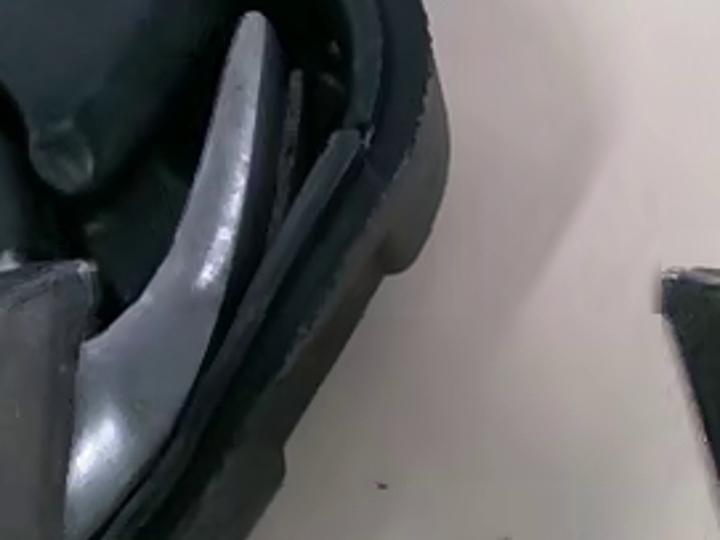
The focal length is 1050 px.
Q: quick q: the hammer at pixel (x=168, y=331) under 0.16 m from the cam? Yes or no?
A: yes
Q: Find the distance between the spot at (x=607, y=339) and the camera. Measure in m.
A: 0.128 m
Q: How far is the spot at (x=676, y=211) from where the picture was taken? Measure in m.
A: 0.131 m
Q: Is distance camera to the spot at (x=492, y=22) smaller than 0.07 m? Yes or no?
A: no
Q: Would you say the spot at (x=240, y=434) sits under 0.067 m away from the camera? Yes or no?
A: no
